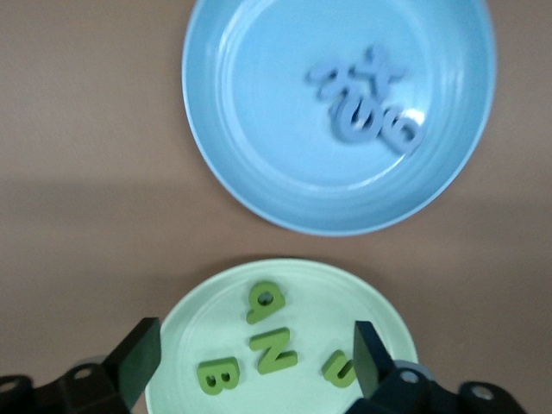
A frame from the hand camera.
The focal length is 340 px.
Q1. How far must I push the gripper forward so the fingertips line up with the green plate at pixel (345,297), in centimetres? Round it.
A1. 7 cm

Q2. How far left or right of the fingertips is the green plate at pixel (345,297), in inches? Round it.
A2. 2 in to the right

